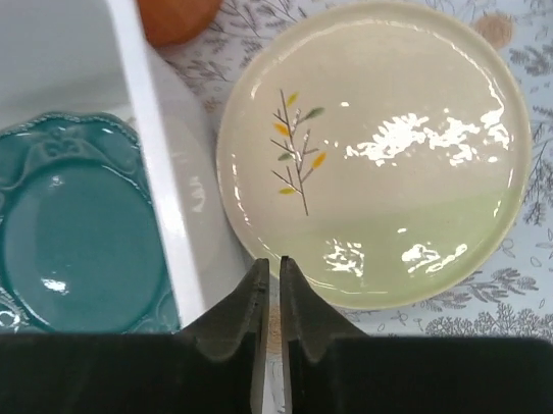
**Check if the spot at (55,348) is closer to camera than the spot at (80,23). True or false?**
True

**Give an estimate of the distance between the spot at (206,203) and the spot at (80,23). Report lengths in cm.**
11.8 centimeters

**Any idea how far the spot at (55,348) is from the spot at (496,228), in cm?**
27.4 centimeters

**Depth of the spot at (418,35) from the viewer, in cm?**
26.2 centimeters

